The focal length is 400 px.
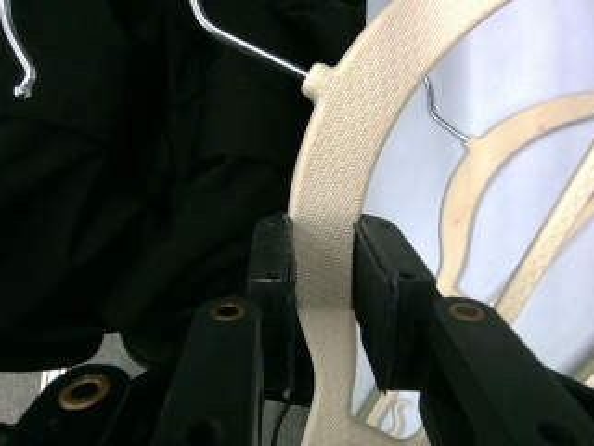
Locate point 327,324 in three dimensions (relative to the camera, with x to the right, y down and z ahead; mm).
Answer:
(7, 23, 91)

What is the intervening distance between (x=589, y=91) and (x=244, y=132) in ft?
0.70

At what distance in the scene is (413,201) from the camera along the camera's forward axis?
0.807 feet

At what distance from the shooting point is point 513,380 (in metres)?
0.05

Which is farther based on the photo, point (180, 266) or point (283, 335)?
point (180, 266)

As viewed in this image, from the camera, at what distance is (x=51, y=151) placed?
247 mm

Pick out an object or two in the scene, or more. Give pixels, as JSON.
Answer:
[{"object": "cream hanger", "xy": [338, 140]}]

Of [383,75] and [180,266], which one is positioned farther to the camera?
[180,266]

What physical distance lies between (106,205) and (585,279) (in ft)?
0.99

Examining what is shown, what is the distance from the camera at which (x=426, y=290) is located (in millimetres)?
69

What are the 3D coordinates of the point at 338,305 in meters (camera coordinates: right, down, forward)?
(0.009, 0.019, 0.091)

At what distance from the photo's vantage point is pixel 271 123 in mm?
300

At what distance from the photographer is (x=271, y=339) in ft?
0.23

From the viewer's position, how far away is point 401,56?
82 millimetres

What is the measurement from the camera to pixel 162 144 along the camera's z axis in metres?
0.35

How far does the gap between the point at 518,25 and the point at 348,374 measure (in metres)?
0.25

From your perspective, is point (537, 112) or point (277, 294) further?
point (537, 112)

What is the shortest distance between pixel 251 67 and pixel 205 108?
0.05 meters
